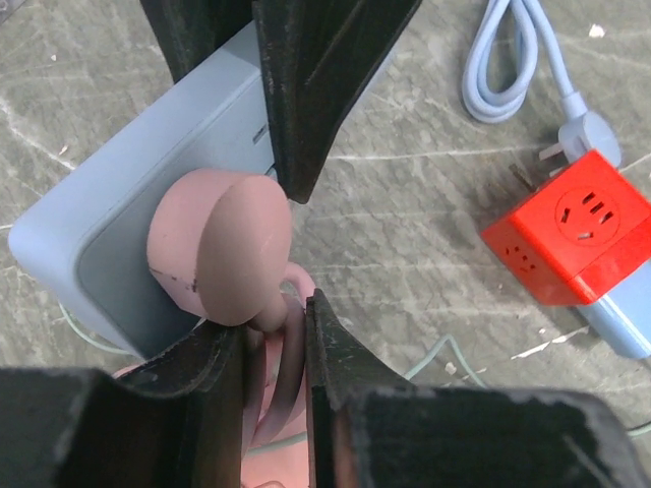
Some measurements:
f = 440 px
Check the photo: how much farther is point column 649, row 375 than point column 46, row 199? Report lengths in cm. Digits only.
18.1
